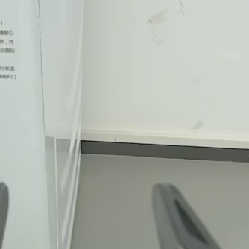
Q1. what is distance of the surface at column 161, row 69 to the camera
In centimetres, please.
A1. About 92.7 centimetres from the camera.

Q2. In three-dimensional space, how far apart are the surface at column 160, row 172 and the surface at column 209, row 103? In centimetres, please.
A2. Around 21.4 centimetres, point to point.

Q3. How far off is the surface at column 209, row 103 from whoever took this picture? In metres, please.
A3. I'd estimate 0.966 metres.

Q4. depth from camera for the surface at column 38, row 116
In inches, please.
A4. I'd estimate 12.1 inches.

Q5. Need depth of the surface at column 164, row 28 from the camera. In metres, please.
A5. Around 0.876 metres.

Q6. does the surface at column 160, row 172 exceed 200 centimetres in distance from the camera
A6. No.

